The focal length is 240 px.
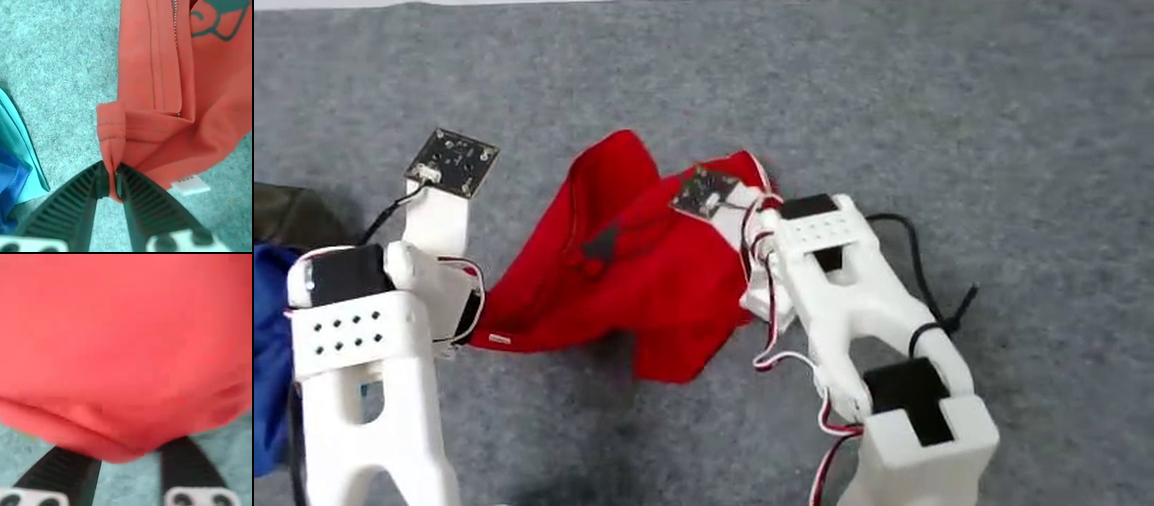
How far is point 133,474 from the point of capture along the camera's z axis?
139 millimetres

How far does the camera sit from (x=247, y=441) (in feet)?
0.432

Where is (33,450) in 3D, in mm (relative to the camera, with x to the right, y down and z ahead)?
(-50, 38, 130)

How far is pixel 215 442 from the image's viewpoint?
12.9 cm

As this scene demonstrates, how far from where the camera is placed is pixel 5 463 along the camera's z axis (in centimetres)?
13.2

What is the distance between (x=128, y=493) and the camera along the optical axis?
0.144 meters

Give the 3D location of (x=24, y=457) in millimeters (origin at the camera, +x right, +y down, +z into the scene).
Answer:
(-55, 43, 131)

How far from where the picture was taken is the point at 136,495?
144 millimetres

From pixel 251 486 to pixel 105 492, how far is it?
0.088 m

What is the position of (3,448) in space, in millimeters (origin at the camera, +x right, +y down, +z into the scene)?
(-65, 37, 129)

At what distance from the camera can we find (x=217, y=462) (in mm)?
136

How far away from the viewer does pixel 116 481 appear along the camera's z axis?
5.53 inches

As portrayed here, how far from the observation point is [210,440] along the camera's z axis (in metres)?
0.127

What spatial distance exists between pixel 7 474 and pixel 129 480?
0.069 metres
